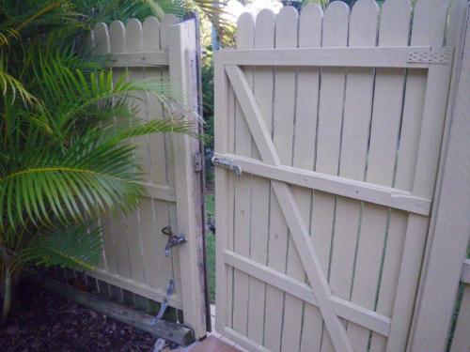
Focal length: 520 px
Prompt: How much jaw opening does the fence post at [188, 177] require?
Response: 0.12 m, roughly.

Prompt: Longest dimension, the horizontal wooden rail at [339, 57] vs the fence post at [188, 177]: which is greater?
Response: Looks like the fence post.

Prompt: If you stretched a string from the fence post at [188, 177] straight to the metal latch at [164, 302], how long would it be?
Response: I get 0.79 m.

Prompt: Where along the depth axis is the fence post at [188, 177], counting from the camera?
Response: It's 2.75 m away.

